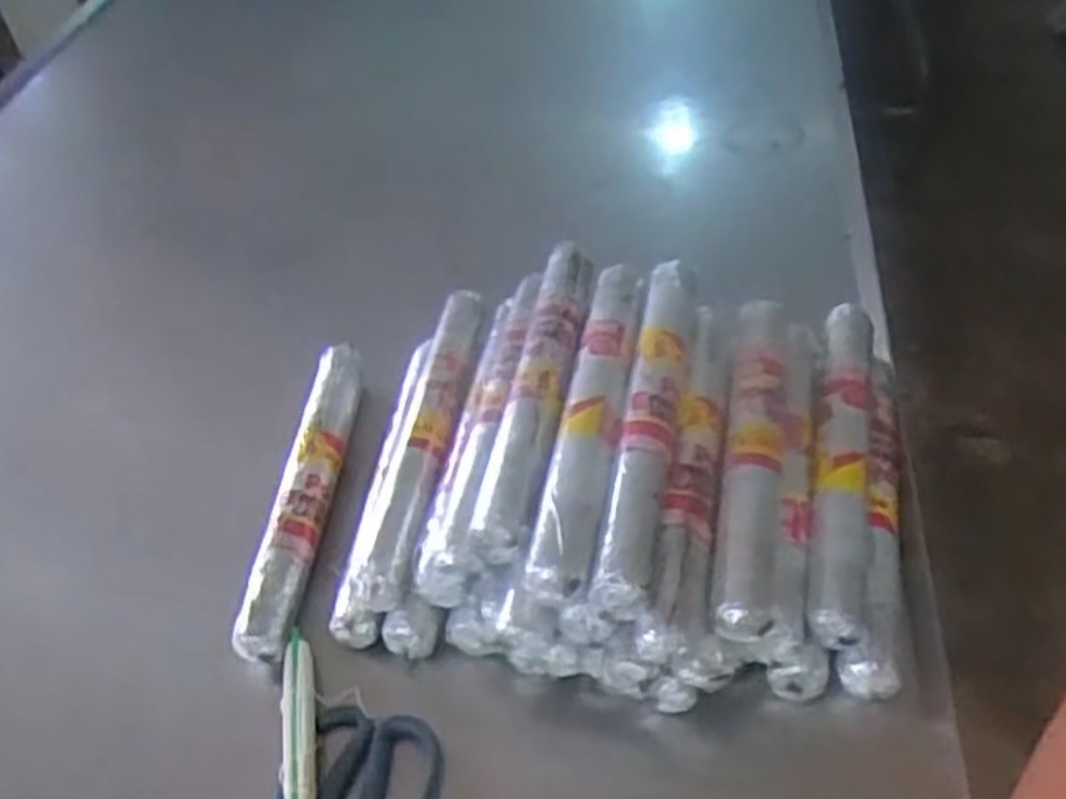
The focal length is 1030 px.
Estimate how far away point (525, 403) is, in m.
0.685
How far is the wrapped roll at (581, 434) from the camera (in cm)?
66.8
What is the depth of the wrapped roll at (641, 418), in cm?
65.9
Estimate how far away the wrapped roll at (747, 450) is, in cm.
67.0
